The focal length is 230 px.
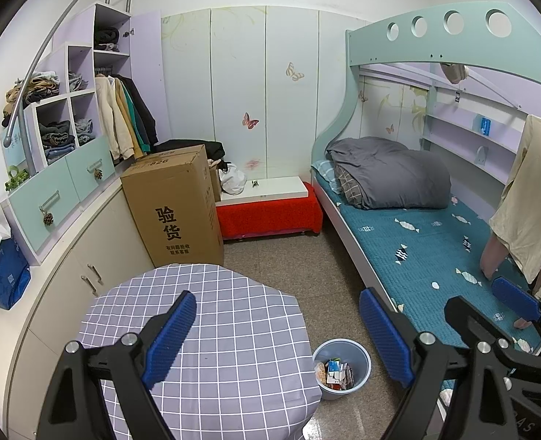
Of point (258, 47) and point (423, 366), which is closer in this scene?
point (423, 366)

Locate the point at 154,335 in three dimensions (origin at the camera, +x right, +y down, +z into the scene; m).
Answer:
(-0.050, 0.048, 0.077)

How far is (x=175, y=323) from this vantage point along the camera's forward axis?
90 millimetres

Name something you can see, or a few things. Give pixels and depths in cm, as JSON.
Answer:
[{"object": "checked table", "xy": [216, 316], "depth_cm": 46.1}, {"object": "speckled floor", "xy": [293, 264], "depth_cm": 157.2}]

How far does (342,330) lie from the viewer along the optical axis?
1.102 metres

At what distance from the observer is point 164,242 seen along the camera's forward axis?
1252 millimetres

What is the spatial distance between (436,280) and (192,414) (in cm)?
105.6

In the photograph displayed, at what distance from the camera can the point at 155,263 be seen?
1.331 m

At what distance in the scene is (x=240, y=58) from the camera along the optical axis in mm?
1335

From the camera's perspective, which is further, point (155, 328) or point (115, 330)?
point (115, 330)

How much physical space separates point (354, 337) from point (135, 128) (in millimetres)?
1747

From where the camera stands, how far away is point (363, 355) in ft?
2.442

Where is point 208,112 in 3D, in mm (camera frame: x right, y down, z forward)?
(-476, -822, 1531)

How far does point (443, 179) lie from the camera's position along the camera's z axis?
123.4 cm

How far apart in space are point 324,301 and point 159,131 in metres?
1.673

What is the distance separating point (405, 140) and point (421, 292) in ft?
5.287

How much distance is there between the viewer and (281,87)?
1.492 meters

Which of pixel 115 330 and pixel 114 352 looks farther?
pixel 115 330
